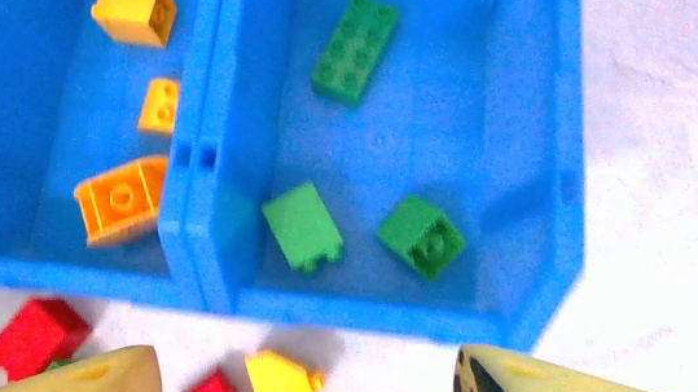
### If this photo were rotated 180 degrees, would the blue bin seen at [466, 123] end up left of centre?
yes

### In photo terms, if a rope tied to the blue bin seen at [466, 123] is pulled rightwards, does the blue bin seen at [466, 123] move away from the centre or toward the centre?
away from the centre

